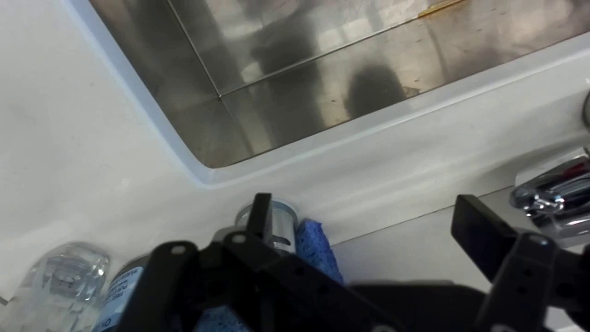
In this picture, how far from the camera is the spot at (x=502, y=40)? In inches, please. 10 inches
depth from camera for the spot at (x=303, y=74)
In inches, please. 13 inches
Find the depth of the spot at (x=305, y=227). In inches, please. 10 inches
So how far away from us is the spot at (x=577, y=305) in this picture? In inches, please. 4 inches
